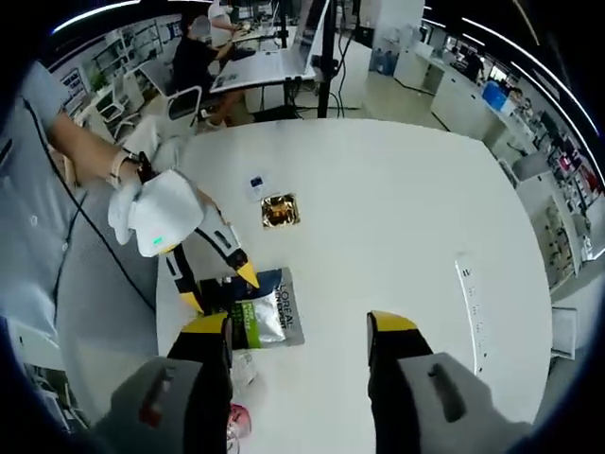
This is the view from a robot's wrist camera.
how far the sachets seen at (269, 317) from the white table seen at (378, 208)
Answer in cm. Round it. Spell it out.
twenty-seven centimetres
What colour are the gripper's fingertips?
The gripper's fingertips are yellow.
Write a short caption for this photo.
A hand-held gripper reaches for a packet on a white table in a busy office.
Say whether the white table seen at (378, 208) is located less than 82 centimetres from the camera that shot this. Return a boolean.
true
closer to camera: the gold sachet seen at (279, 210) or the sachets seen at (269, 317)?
the sachets
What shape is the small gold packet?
Roughly square.
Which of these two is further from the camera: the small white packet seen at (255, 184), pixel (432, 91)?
pixel (432, 91)
